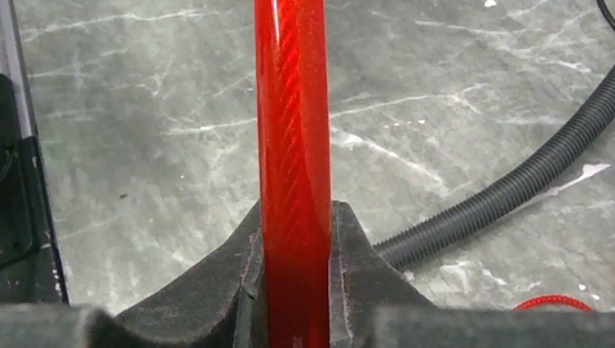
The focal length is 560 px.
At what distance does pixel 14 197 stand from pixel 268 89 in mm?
479

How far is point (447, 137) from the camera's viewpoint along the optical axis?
0.46m

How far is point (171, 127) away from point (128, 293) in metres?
0.15

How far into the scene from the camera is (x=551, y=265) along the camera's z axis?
404 millimetres

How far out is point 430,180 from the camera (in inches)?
17.57

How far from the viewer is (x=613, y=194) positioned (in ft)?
1.36

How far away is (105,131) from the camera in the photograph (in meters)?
0.53

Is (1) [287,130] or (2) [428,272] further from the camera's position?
(2) [428,272]

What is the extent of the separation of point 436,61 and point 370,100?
6.9cm

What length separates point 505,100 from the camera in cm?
45.9

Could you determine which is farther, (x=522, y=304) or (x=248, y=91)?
(x=248, y=91)

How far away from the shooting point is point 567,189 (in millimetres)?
422

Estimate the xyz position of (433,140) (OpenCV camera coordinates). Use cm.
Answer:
(10.4, -2.8, 45.8)

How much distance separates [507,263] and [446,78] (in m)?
0.17

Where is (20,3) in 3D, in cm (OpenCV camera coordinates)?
(-31.5, -18.8, 61.4)

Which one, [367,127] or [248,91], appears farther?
[248,91]

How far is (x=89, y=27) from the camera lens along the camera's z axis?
1.902 ft

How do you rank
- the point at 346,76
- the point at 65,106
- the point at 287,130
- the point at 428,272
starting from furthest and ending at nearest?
1. the point at 65,106
2. the point at 346,76
3. the point at 428,272
4. the point at 287,130

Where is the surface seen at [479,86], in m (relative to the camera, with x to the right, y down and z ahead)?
(0.147, -0.075, 0.468)

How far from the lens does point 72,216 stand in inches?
19.58

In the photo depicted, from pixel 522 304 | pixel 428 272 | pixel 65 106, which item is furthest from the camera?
pixel 65 106

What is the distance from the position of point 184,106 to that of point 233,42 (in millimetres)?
79
